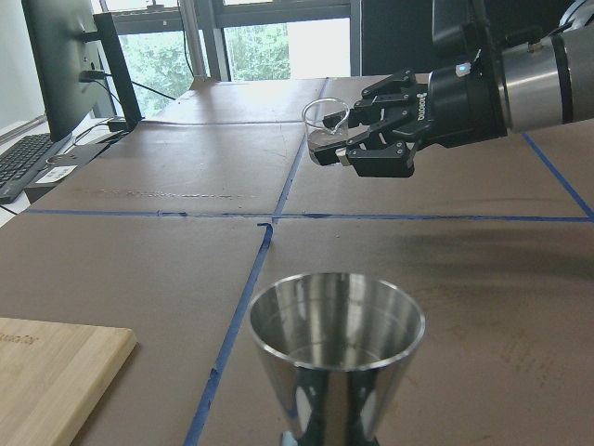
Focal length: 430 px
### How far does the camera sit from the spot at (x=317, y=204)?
24.1 in

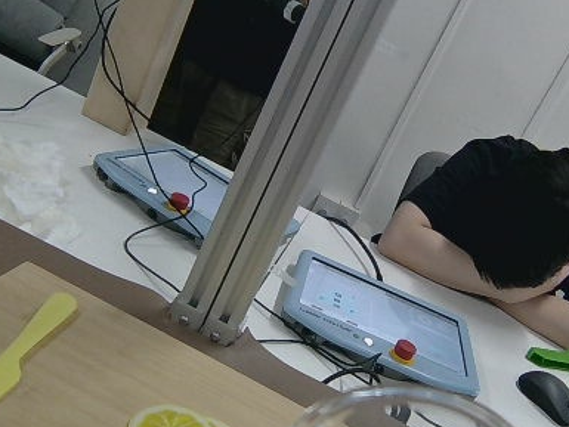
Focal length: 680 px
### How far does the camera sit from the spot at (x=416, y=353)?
37.5 in

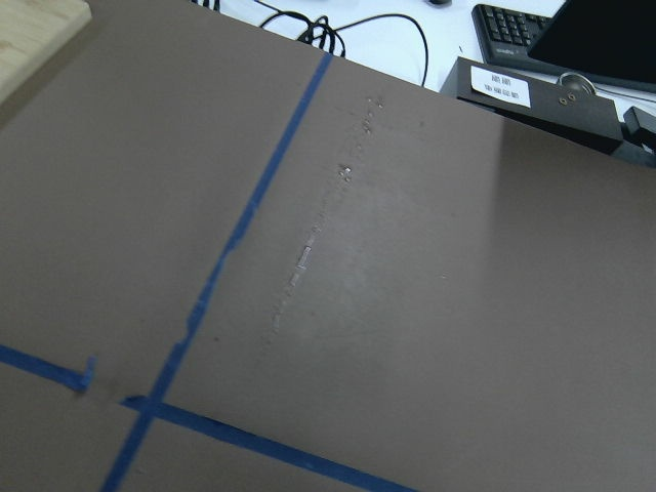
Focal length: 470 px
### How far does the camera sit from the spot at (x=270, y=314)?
14.3 in

